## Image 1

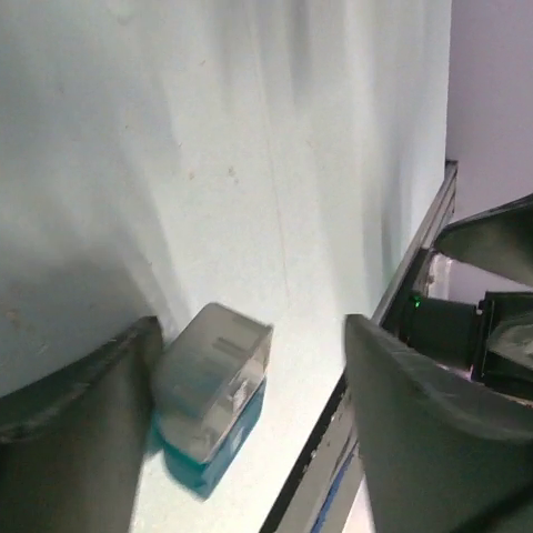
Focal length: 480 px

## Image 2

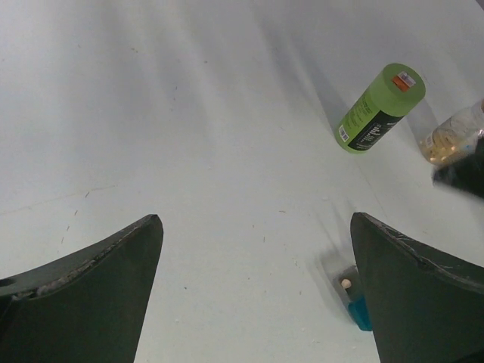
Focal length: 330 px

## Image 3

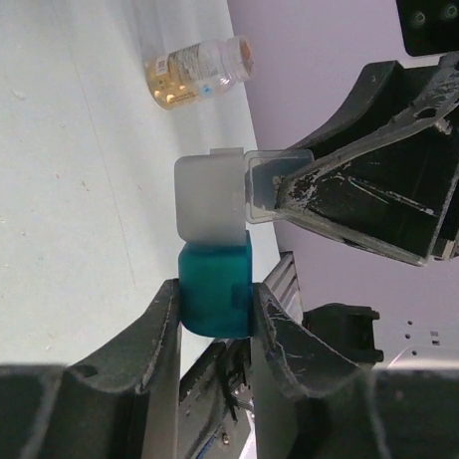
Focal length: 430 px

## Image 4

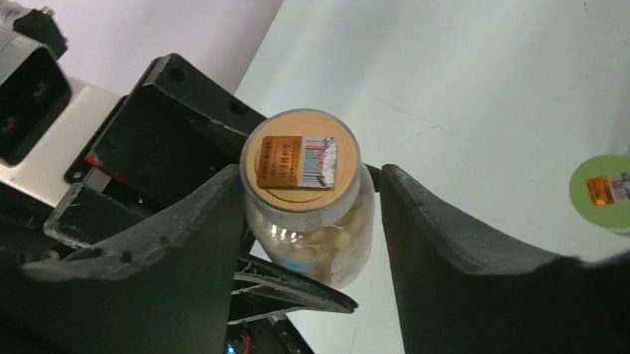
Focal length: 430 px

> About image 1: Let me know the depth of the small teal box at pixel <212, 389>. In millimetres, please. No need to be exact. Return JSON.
{"answer_mm": 127}
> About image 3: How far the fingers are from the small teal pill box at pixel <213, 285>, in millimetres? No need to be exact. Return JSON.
{"answer_mm": 25}
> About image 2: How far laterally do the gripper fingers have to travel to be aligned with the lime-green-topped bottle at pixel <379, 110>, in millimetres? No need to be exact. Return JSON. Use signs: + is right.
{"right_mm": 124}
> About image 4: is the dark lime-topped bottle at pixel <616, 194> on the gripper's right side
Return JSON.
{"answer": true}
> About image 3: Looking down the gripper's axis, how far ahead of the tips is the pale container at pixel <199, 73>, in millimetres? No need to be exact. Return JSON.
{"answer_mm": 287}
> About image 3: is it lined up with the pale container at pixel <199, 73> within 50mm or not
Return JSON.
{"answer": false}
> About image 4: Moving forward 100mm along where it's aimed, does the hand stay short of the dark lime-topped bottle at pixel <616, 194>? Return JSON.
{"answer": false}
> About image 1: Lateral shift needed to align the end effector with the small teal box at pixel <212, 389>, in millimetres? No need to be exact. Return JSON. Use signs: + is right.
{"right_mm": -9}
